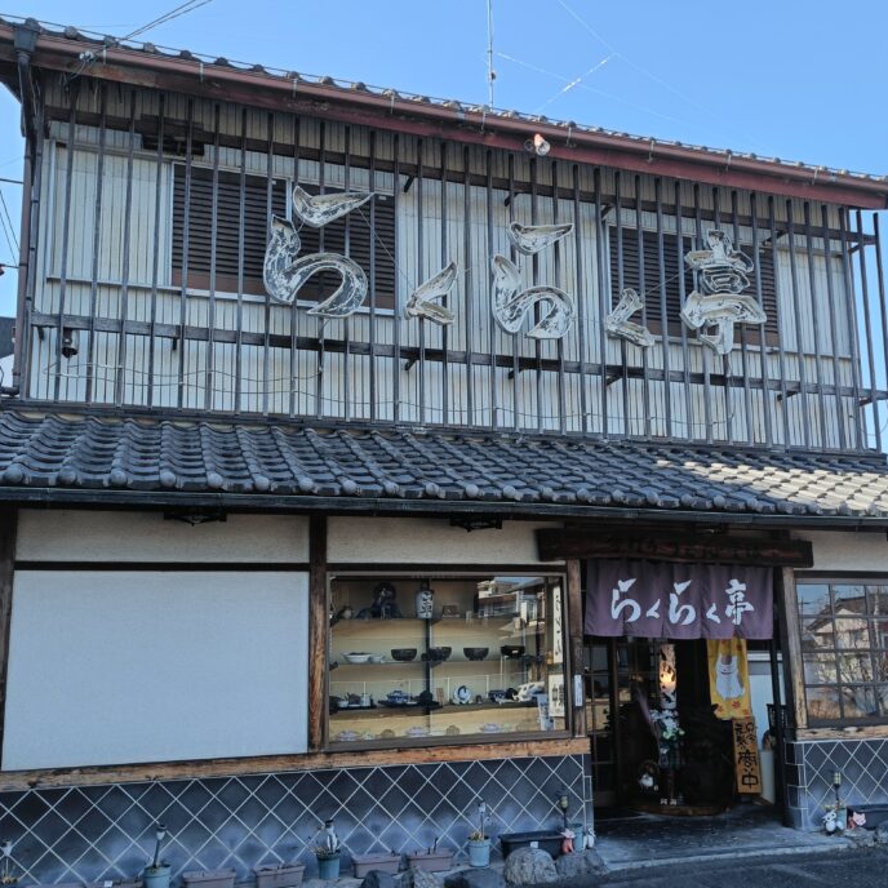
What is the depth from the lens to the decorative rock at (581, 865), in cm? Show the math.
Edge pixels: (556, 866), (605, 862)
Actual span across the line of sight ≈ 32.1 cm
Span in pixels = √((605 - 556)² + (866 - 862)²) = 49 px
Focal length ≈ 950 px
Depth = focal length × actual span / span in pixels = 950 × 32.1 / 49 = 622.3 cm
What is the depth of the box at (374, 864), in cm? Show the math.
Edge pixels: (353, 868), (401, 860)
Actual span across the line of sight ≈ 30.4 cm
Span in pixels = √((401 - 353)² + (868 - 860)²) = 49 px
Depth = focal length × actual span / span in pixels = 950 × 30.4 / 49 = 589.4 cm
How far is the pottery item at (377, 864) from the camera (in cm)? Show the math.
Edge pixels: (352, 868), (401, 860)
Actual span across the line of sight ≈ 30.5 cm
Span in pixels = √((401 - 352)² + (868 - 860)²) = 50 px
Depth = focal length × actual span / span in pixels = 950 × 30.5 / 50 = 579.5 cm
